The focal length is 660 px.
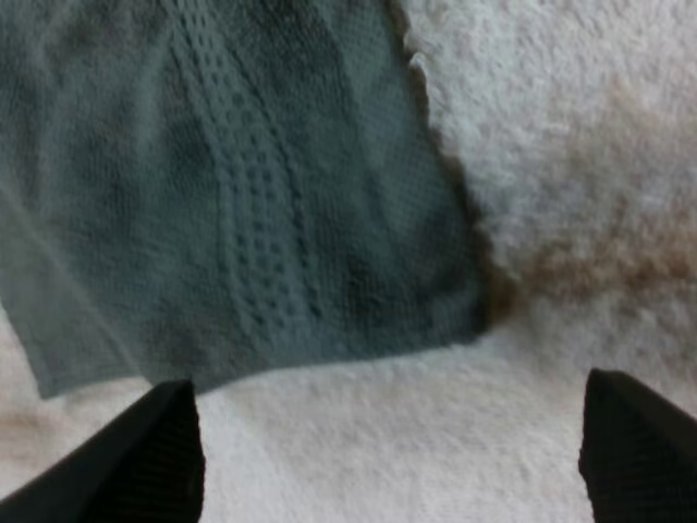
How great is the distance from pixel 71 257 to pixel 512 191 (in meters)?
0.212

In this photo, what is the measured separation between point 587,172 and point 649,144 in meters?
0.014

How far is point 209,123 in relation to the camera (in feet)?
0.726

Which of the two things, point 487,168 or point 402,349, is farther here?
point 402,349

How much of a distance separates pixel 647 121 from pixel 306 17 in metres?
0.097

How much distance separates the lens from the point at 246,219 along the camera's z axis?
22.1cm

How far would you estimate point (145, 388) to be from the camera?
29.6 cm

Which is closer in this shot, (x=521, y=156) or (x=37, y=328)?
(x=521, y=156)

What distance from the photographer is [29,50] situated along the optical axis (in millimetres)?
283

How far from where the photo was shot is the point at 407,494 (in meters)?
0.211

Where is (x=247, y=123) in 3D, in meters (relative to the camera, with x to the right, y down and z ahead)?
(-0.034, -0.047, 0.209)

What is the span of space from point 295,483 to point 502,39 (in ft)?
0.554

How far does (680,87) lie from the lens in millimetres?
136

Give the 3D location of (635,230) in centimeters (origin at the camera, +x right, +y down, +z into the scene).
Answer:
(6.2, -0.9, 14.8)

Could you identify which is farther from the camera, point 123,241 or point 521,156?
point 123,241

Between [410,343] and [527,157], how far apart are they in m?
0.064

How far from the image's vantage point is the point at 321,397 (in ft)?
0.741

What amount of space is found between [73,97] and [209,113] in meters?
0.084

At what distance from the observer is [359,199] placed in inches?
7.55

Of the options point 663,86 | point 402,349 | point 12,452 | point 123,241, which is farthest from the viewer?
point 12,452

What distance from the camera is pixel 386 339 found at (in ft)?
0.650

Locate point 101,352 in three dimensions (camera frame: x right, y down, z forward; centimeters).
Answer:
(-11.8, 3.8, 31.0)

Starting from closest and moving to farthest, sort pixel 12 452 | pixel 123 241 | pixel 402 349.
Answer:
pixel 402 349, pixel 123 241, pixel 12 452
